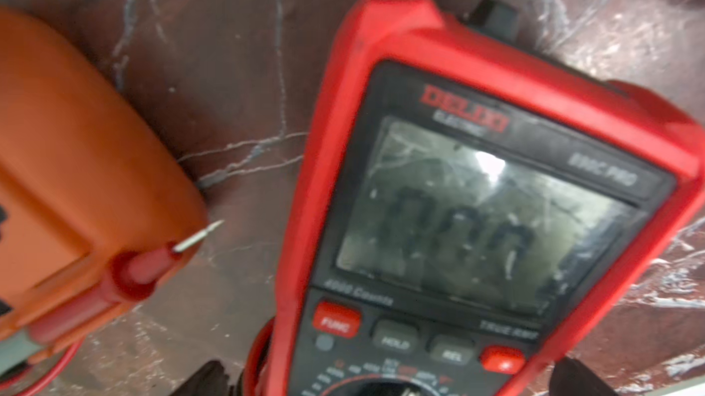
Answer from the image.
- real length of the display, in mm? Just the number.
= 52
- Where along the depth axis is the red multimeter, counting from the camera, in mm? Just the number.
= 64
